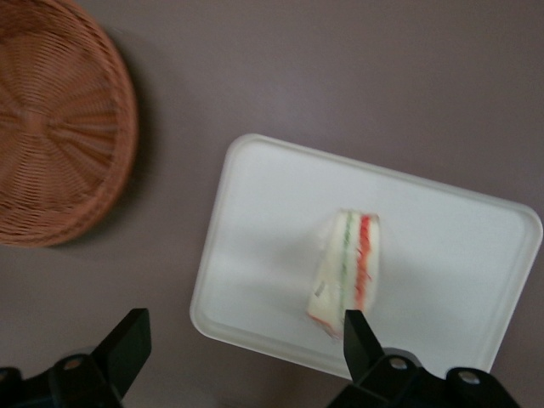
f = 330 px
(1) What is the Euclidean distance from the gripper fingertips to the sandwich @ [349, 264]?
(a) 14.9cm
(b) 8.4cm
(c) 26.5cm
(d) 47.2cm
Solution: (c) 26.5cm
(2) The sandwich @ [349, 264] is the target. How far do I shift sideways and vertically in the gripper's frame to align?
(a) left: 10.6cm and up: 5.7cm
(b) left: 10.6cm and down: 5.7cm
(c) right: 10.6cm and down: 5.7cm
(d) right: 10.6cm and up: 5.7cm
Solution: (c) right: 10.6cm and down: 5.7cm
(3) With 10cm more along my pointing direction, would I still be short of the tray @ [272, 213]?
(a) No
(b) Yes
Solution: (b) Yes
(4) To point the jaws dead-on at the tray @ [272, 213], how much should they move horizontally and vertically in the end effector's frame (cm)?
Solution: right: 1.1cm and up: 0.5cm
